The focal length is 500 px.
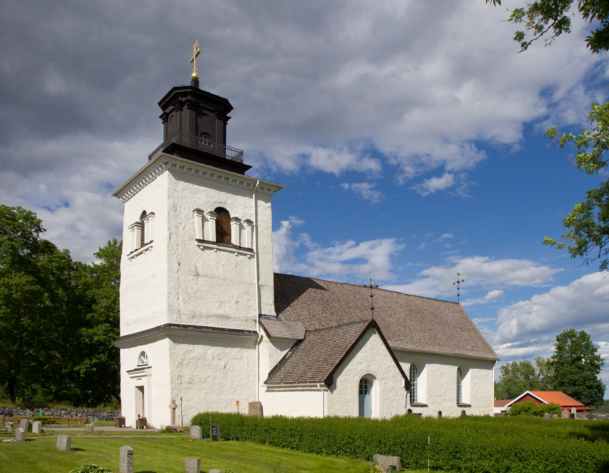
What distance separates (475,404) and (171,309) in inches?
841

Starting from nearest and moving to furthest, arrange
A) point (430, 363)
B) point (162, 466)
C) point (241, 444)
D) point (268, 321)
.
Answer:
point (162, 466) → point (241, 444) → point (268, 321) → point (430, 363)

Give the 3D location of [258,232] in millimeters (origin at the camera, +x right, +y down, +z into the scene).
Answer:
(-2503, -200, 27141)

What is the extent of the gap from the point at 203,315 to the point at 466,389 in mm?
19142

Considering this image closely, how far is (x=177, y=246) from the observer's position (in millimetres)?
23938

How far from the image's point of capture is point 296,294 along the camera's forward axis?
96.1 ft

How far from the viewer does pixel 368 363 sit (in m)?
21.2

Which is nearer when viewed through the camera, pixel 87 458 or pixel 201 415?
pixel 87 458

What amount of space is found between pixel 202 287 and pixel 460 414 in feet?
60.7

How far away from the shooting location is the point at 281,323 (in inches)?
1022

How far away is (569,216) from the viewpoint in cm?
1692

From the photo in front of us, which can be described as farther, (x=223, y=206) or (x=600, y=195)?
(x=223, y=206)

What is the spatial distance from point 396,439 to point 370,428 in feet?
3.63

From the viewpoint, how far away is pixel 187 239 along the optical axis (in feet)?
80.0

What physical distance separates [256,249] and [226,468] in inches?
568

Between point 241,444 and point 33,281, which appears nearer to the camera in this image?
point 241,444

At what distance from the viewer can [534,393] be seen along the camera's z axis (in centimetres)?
5528

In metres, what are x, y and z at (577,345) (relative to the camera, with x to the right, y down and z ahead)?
(36.30, 14.53, 66.69)

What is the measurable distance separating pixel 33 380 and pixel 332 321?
2621 centimetres

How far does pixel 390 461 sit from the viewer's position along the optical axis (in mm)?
14234

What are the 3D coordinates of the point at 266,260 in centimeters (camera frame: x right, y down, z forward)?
(-202, 130, 2702)

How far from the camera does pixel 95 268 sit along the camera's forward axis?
145ft

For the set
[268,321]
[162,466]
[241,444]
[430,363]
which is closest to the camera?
[162,466]
